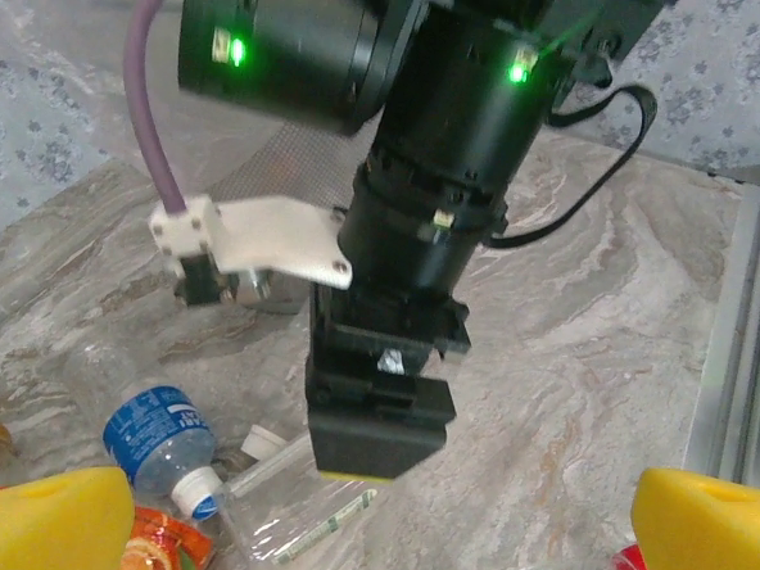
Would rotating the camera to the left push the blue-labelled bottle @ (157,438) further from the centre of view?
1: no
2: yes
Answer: 1: no
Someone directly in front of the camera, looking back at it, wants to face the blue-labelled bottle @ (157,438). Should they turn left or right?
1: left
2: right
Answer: 2: right
